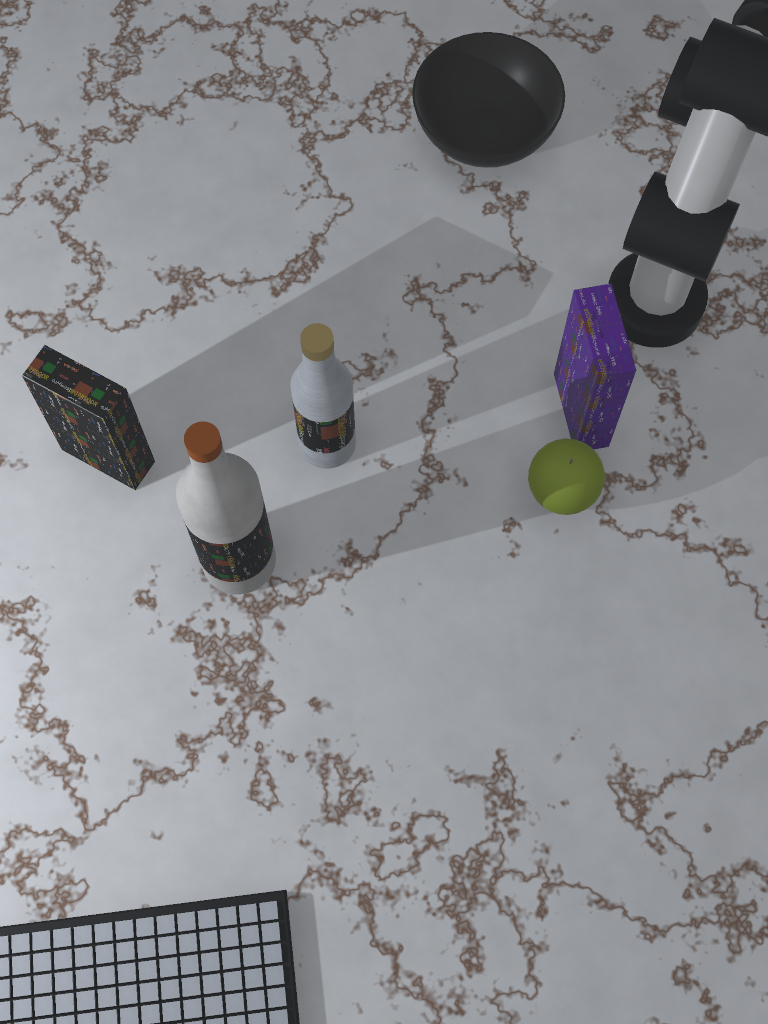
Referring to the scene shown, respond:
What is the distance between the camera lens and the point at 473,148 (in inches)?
63.32

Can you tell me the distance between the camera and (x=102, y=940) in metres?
1.282

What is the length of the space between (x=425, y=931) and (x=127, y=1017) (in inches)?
11.00

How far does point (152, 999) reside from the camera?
126.3 centimetres

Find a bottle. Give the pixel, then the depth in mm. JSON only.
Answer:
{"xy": [323, 401], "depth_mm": 1330}

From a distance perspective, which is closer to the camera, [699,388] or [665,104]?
[665,104]

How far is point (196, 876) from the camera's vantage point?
4.326 feet

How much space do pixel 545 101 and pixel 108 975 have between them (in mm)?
1042

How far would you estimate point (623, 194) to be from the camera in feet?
5.216

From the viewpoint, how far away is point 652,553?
1.433m

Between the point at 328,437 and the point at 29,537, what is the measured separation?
0.329 meters

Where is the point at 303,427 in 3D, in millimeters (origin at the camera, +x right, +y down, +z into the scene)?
(-80, -84, 1391)

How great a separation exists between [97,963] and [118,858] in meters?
0.098

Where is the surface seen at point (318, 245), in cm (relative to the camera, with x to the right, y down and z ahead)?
(-7.3, -29.8, 156.7)

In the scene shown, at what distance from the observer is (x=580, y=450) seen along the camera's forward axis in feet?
4.597

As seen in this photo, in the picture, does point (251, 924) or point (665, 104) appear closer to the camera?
point (251, 924)

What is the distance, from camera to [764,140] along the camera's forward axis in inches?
63.61

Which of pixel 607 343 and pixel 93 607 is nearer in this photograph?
pixel 607 343
